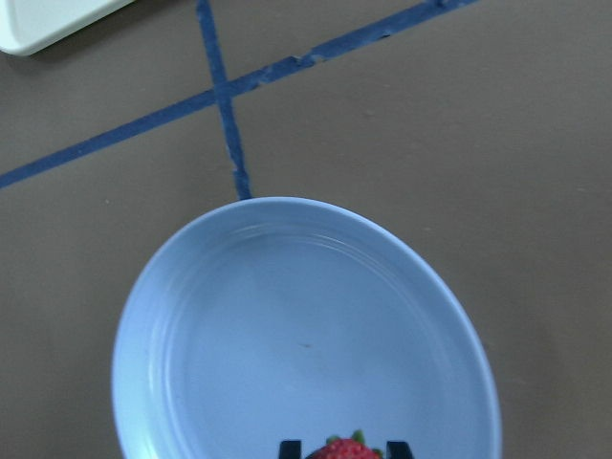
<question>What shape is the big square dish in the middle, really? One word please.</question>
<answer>Round</answer>
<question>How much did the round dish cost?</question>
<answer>Can't tell from the photo</answer>
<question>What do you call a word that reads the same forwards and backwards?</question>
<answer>A palindrome</answer>
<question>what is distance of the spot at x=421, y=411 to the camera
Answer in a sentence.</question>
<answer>I'd say 21 centimetres.</answer>
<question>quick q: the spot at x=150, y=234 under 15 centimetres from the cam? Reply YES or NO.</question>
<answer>NO</answer>
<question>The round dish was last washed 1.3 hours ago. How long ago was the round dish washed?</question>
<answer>1.3 hours ago</answer>
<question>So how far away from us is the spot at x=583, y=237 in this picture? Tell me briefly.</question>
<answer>Roughly 20 centimetres.</answer>
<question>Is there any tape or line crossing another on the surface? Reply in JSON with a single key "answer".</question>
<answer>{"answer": "yes"}</answer>
